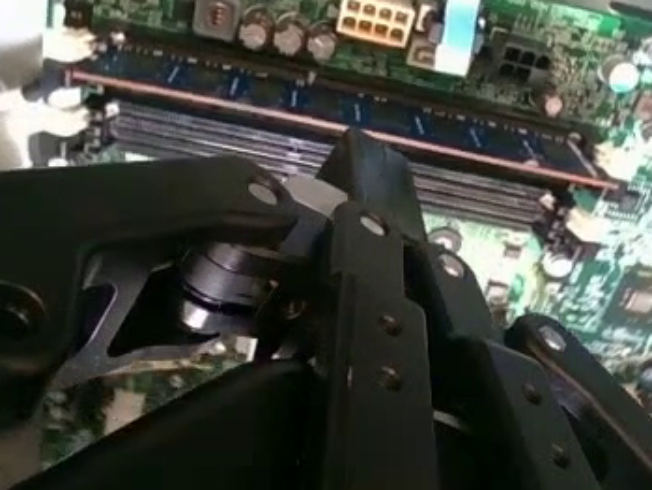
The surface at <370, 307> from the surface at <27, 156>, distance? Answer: approximately 172 millimetres
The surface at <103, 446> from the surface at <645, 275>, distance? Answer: approximately 212 millimetres
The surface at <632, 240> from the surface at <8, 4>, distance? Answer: approximately 200 millimetres
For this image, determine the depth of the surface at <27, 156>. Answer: approximately 230 millimetres
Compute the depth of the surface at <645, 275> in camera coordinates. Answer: approximately 240 millimetres
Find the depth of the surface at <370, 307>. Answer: approximately 94 millimetres
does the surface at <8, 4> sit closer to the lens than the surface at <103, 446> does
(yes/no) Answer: no
